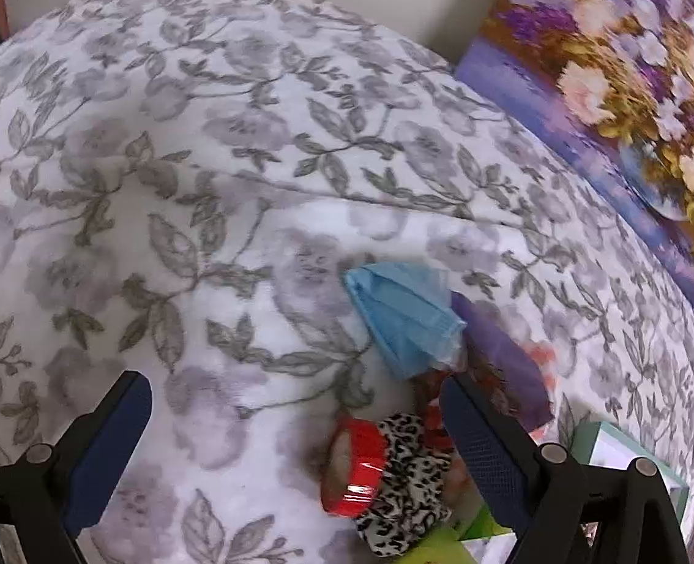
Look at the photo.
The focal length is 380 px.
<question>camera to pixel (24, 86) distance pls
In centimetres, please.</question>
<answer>about 23.6 centimetres</answer>
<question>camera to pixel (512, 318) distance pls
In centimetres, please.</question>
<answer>about 30.0 centimetres</answer>
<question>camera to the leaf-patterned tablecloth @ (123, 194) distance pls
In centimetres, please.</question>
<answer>about 23.4 centimetres</answer>
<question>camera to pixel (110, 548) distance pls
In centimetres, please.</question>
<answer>about 15.0 centimetres</answer>
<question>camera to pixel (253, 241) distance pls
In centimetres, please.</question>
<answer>about 25.3 centimetres</answer>
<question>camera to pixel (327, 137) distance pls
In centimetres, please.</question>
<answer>about 31.1 centimetres</answer>
